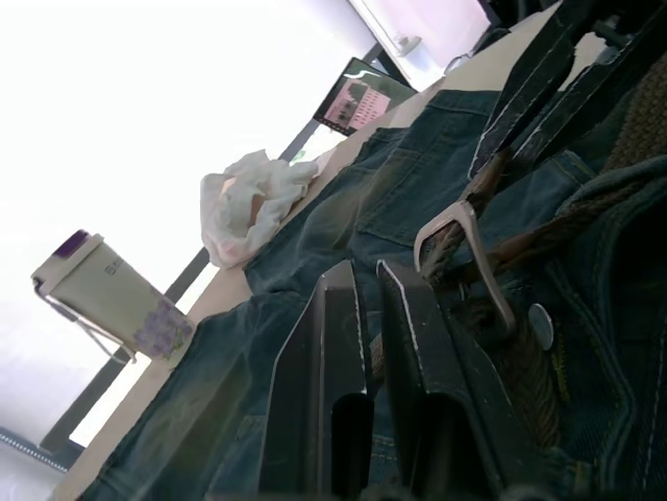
[request] Ranking point (257, 113) and point (51, 82) by distance from the camera, which comes out farther?
[reply] point (257, 113)
[request] How distant is point (256, 127) from point (317, 350) in cm? No need to be exact.
[reply] ~101 cm
[request] Depth to point (317, 350), please. Answer in cm. No need to be exact.
[reply] ~7 cm
[request] how far away is point (72, 242) from the camera in this shot
Answer in cm. No need to be exact.
[reply] ~46 cm
[request] Is point (256, 127) nearer to the camera than point (559, 75), or the other way round?
[reply] point (559, 75)
[request] From the camera, how far is point (493, 169) in cm? No need to be exact.
[reply] ~14 cm
[request] Not the pixel distance, the real one: how far is point (51, 82) from point (257, 113) in cm? No need to be exact.
[reply] ~44 cm
